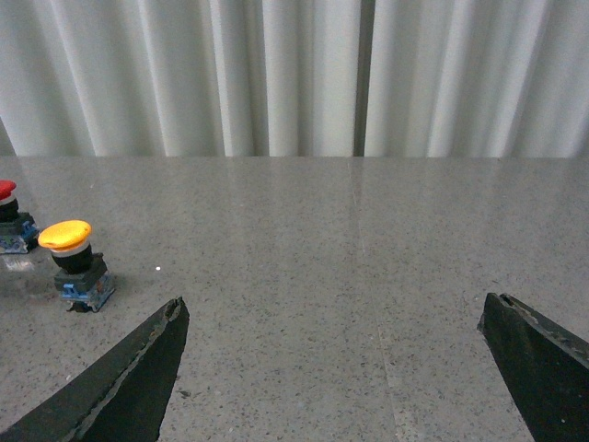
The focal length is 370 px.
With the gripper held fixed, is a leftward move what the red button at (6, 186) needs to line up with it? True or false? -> false
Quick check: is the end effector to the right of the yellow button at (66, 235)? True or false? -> true
